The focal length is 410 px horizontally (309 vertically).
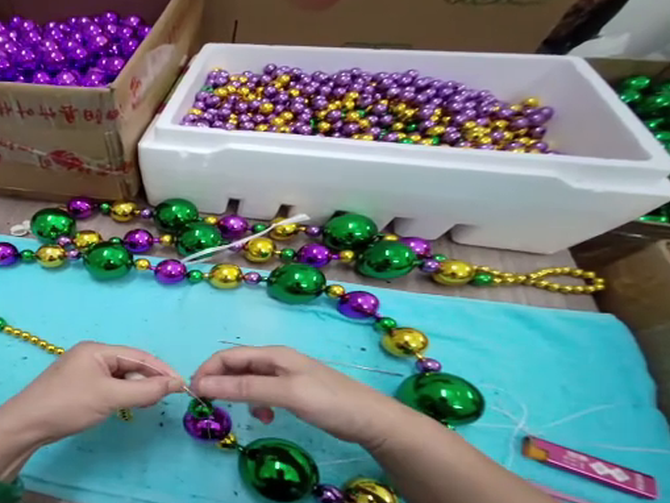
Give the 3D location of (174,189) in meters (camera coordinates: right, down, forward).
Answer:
(-0.189, -0.110, 0.514)

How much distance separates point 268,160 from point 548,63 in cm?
43.0

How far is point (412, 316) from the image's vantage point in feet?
1.706

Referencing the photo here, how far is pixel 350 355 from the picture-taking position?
0.457 m

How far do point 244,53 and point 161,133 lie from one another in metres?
0.295

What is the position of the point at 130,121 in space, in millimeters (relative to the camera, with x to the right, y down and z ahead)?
(-206, -193, 426)

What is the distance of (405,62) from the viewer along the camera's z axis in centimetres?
72.5

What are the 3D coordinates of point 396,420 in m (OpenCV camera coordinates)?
(0.033, 0.129, 0.271)

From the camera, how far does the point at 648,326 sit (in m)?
0.585

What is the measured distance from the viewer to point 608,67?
123.7 cm

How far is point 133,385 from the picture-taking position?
0.223 meters

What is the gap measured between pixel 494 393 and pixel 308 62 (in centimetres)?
59.4

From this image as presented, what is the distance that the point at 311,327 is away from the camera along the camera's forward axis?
47.0cm

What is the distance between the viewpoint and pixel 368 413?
265 millimetres

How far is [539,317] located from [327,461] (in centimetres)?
31.0

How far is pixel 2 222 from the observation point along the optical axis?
444mm
